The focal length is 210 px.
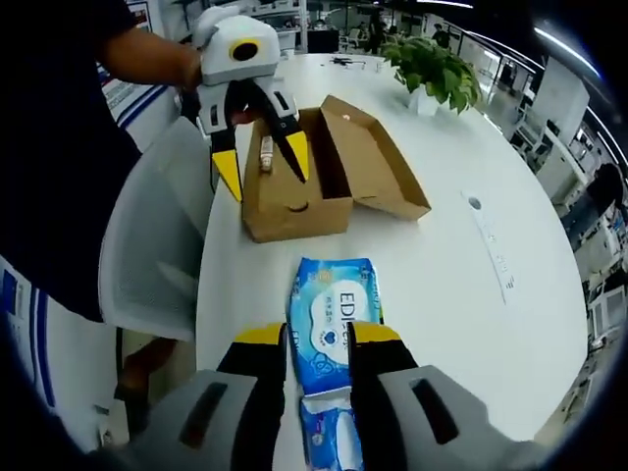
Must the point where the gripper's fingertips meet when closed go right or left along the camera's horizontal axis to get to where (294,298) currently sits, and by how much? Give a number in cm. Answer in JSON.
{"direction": "left", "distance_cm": 3.8}

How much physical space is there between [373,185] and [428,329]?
0.25m

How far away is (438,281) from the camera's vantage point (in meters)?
0.30

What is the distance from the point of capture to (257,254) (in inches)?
13.21

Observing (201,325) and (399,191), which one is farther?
(399,191)

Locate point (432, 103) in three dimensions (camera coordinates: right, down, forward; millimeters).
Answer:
(433, -474, 563)

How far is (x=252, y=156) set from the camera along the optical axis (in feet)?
1.21

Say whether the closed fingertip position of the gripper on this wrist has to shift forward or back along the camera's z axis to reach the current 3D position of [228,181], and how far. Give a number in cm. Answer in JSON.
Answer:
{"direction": "forward", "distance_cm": 3.4}

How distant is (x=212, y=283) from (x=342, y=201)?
24.7cm

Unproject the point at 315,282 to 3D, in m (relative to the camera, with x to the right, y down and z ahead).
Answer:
(0.001, 0.067, 0.270)

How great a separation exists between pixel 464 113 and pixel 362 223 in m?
0.91

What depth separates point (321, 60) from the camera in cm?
107.0

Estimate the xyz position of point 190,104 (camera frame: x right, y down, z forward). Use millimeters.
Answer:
(-1135, -1169, 1375)

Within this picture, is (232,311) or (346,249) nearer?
(232,311)

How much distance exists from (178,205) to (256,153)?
0.20m

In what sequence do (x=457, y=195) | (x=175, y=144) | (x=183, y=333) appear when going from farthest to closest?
(x=457, y=195) → (x=175, y=144) → (x=183, y=333)

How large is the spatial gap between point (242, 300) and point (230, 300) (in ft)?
0.07

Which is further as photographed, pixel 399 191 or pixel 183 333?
pixel 399 191

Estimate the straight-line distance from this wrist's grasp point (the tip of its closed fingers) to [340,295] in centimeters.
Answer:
13.6

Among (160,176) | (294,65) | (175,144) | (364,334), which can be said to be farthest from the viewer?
(294,65)

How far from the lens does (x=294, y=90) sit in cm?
70.7

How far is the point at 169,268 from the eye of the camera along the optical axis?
0.28 metres

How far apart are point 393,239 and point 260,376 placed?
327 millimetres

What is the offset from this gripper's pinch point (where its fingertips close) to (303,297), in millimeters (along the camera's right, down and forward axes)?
(-26, 32, 136)

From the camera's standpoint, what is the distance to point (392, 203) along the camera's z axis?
11.18 inches

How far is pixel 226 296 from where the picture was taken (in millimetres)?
298

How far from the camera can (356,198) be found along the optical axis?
274 mm
